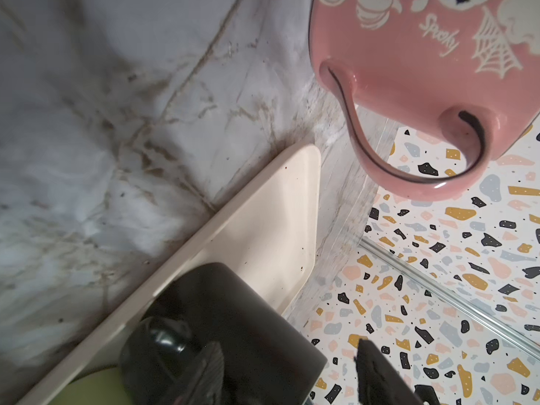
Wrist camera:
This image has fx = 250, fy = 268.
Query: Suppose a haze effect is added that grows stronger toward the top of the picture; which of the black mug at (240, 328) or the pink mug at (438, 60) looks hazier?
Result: The pink mug
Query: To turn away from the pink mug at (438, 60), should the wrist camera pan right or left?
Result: Left
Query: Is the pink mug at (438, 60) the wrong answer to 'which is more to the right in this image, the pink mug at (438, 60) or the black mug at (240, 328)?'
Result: No
